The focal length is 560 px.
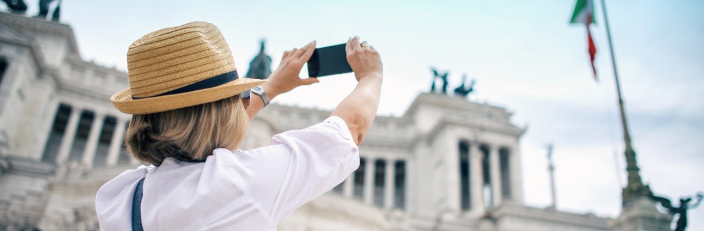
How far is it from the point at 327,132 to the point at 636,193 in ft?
44.4

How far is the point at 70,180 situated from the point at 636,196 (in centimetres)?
1768

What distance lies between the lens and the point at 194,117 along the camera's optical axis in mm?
1693

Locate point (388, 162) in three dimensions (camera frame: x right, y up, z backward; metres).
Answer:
(2.78, -3.57, -42.75)

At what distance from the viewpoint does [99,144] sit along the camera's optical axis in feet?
134

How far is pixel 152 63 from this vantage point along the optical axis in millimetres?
1717

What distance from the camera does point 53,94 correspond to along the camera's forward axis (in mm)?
35562

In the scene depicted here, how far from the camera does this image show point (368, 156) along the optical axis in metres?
42.5

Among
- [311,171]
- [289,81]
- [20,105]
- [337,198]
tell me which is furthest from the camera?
[20,105]

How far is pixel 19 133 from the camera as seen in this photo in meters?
31.6

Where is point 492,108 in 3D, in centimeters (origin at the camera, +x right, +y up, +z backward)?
(1069, 56, -4284)

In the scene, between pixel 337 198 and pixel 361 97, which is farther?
pixel 337 198

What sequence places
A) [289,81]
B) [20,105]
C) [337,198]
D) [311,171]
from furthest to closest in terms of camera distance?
1. [20,105]
2. [337,198]
3. [289,81]
4. [311,171]

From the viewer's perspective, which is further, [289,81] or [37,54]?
[37,54]

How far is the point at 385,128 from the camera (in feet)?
144

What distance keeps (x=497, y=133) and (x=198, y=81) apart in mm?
38345

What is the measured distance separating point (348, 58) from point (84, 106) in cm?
3959

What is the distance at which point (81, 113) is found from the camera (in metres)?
37.8

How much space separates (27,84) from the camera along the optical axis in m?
31.6

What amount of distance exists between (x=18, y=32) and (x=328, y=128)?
112ft

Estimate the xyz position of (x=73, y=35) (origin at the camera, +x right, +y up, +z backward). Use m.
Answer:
(-18.12, 5.22, -36.72)

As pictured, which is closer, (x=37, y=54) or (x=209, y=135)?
(x=209, y=135)

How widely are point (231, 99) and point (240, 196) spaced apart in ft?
1.14
